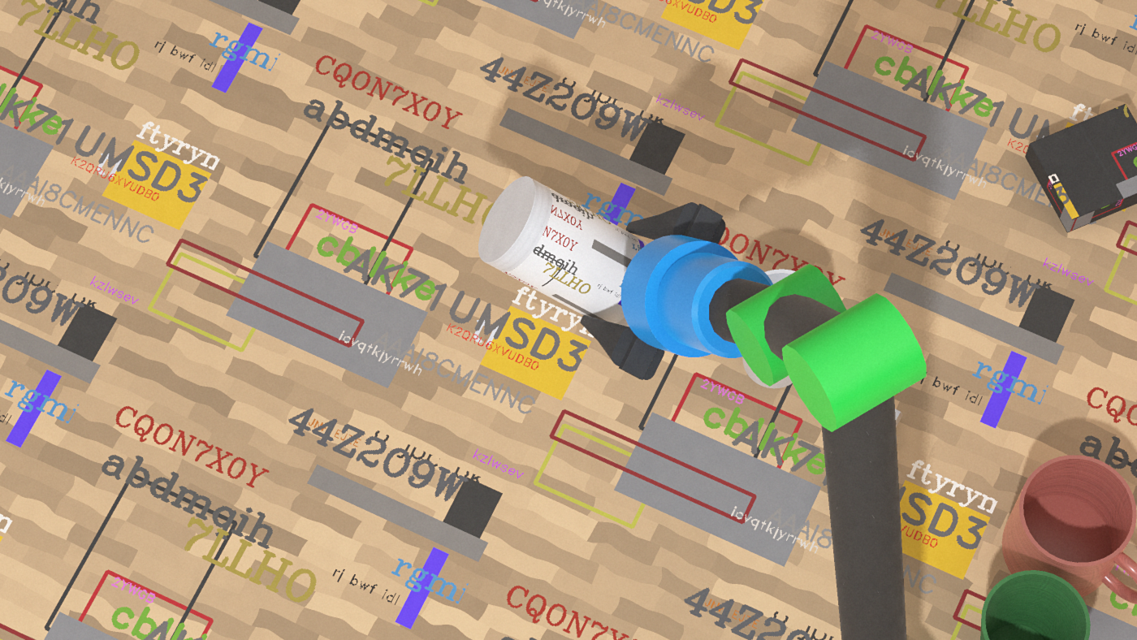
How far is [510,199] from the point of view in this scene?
1.973 metres

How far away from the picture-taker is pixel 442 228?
2233 mm

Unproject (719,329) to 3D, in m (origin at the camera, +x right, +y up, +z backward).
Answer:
(0.098, -0.006, -1.804)

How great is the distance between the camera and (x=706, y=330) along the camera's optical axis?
1813 mm

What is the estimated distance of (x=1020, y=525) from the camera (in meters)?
2.052

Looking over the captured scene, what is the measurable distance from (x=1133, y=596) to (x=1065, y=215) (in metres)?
0.320

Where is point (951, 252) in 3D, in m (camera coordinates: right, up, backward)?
(0.304, 0.053, -2.224)

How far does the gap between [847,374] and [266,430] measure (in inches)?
29.71

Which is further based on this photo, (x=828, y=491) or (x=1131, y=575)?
(x=1131, y=575)

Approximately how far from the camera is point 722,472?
7.075 feet

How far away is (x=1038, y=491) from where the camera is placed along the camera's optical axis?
212.5cm

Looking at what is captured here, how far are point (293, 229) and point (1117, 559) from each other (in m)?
0.692

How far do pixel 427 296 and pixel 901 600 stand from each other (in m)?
0.580

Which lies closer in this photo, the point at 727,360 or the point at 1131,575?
the point at 1131,575

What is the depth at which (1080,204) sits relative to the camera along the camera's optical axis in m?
2.209

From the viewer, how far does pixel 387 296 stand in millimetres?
2211

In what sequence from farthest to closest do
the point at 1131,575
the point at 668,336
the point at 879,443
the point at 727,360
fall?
the point at 727,360, the point at 1131,575, the point at 668,336, the point at 879,443
